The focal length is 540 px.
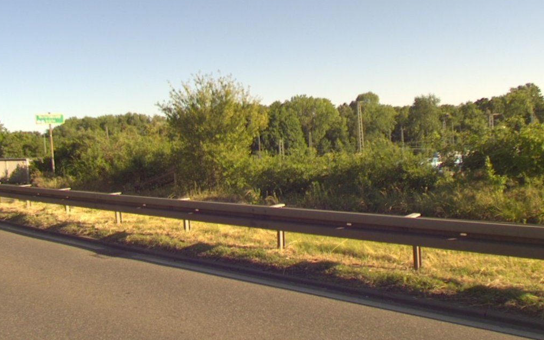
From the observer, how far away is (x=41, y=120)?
60.5 feet

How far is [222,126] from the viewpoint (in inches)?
535

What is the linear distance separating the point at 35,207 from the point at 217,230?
251 inches

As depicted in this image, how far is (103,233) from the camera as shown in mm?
9187

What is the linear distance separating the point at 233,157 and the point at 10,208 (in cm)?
580

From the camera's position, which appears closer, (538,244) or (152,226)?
(538,244)

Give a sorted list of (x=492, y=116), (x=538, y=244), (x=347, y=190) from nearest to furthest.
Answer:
(x=538, y=244), (x=347, y=190), (x=492, y=116)

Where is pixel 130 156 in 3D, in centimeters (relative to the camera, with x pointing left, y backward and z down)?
(464, -1737, -43)

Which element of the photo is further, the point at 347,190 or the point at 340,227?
the point at 347,190

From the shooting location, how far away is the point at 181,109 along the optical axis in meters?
14.2

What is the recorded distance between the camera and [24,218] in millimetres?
11519

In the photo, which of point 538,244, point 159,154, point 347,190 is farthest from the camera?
point 159,154

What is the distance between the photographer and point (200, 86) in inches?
540

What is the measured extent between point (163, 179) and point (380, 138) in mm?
5798

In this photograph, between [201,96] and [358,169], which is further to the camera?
[201,96]

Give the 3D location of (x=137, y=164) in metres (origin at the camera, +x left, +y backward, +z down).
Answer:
(3.88, -15.33, -0.16)

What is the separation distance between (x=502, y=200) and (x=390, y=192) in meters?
2.21

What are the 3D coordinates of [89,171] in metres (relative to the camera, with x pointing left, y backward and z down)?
(5.78, -16.77, 0.03)

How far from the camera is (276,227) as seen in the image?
6919mm

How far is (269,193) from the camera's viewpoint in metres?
12.7

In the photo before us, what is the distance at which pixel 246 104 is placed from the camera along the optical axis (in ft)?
44.0

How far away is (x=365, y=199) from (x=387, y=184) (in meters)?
0.88

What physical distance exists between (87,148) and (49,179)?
1.71 m
